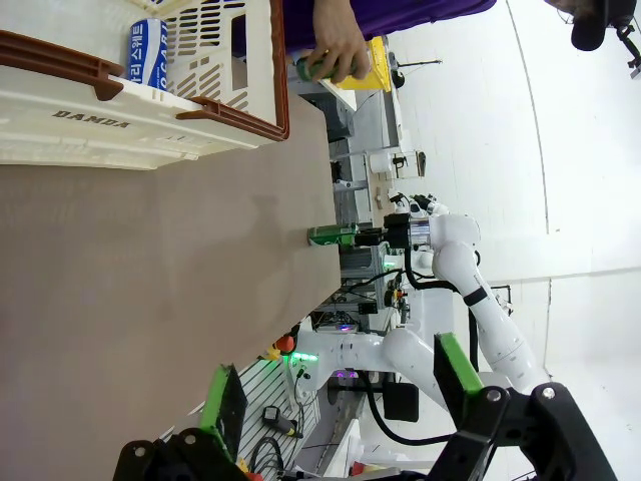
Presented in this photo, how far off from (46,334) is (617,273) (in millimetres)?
5539

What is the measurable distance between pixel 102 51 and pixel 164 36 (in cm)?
10.3

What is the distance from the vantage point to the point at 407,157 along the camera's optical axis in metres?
2.960

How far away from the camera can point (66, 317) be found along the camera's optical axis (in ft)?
0.991

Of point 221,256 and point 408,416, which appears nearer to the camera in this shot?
point 221,256

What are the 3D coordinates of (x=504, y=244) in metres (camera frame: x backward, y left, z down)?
(-4.451, -2.369, -0.201)

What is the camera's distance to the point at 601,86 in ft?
11.863

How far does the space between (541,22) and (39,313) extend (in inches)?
237.61

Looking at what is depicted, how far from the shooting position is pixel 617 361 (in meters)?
3.820

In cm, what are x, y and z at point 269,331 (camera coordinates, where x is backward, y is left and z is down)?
(-73.3, 12.0, 15.0)

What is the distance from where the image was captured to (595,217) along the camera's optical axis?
3.907 meters

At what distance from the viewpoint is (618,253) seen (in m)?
3.796

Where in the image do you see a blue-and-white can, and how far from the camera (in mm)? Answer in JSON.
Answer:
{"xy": [150, 52], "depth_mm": 368}

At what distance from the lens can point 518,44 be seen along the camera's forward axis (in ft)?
13.169

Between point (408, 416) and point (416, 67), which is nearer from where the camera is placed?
point (408, 416)

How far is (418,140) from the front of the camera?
15.776 feet

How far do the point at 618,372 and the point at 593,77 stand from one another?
408.3 cm

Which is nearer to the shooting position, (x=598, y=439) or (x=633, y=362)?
(x=598, y=439)
